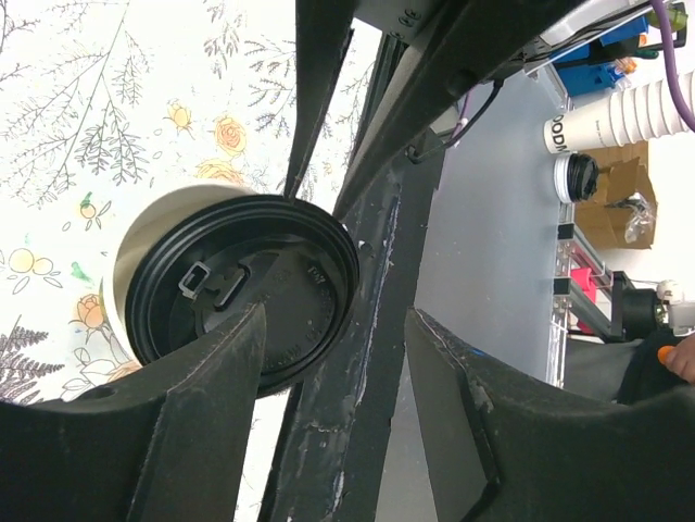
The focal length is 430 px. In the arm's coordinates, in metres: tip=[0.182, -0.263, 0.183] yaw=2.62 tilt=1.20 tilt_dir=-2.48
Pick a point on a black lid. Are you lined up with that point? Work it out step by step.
Black lid: at (274, 250)
Going straight down, the gripper lands at: (272, 318)
Error right in the image ≈ 0.003 m
Error up in the image ≈ 0.029 m
Image right, in the arm's axes = (cos(yaw), sin(yaw)) = (cos(2.62), sin(2.62)) = (-0.867, 0.498)
Image up, in the arm's axes = (-sin(yaw), cos(yaw)) = (-0.498, -0.867)
Move = error right × image right + error up × image up = 0.003 × (-0.867, 0.498) + 0.029 × (-0.498, -0.867) = (-0.017, -0.024) m
Goal = tip + move = (0.182, -0.263) + (-0.017, -0.024) = (0.165, -0.287) m
Length of the move = √((-0.017)² + (-0.024)²) = 0.029 m
Lined up (within 0.02 m)? 0.029 ≥ 0.02, so no
